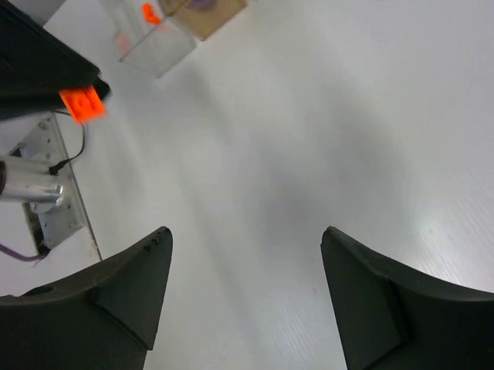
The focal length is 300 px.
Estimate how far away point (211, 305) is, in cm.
35.4
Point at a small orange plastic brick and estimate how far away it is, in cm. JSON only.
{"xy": [85, 105], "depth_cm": 15.6}
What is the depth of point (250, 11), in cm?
36.1
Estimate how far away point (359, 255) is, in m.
0.102
